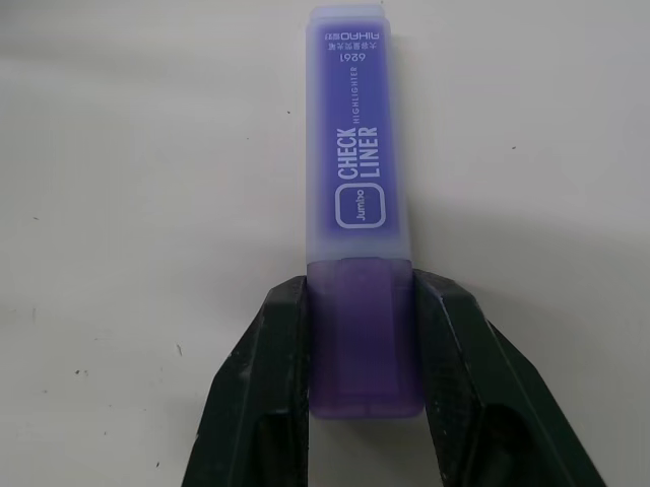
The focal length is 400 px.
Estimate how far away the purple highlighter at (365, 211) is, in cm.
9.4
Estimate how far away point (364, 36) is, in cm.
11.0
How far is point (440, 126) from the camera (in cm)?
12.3
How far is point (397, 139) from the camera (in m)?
0.101
